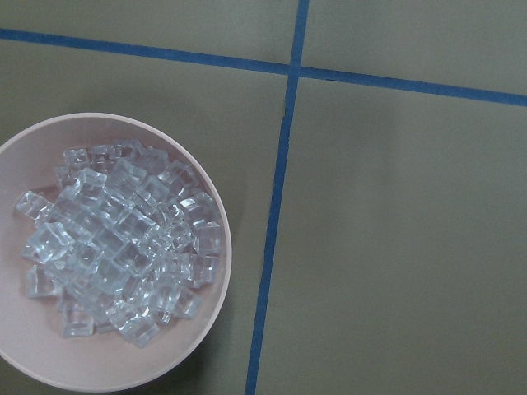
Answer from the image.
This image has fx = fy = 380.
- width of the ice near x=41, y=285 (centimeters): 2.4
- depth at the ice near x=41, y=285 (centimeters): 32.3
